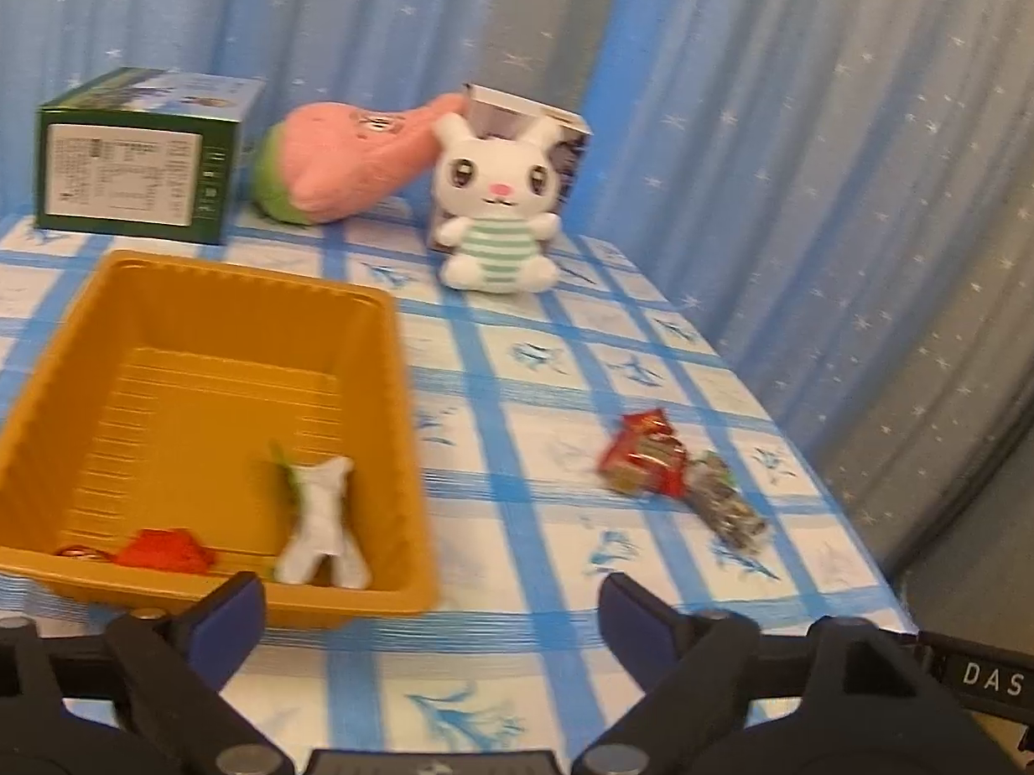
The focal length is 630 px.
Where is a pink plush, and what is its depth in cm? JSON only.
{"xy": [330, 162], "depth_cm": 58.5}
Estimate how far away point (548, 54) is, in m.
0.70
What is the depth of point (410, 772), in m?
0.06
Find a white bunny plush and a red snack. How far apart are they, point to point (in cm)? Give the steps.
White bunny plush: at (498, 184), depth ≈ 56.7 cm
Red snack: at (172, 552), depth ≈ 26.2 cm
Offset in the image plane ≈ 34.2 cm
Depth offset = 56.7 − 26.2 = 30.5 cm
Total distance = √(offset in the image plane² + depth offset²) = √(34.2² + 30.5²) = 45.8 cm
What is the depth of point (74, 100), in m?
0.47
